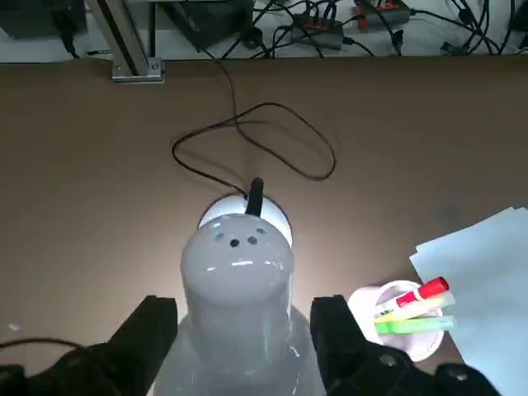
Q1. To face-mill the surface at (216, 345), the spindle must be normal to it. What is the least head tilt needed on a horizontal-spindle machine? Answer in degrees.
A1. 38

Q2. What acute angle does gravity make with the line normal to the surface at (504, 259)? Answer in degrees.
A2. 1

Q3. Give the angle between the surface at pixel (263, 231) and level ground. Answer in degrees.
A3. 41

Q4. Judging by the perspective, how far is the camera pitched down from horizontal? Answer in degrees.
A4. 72

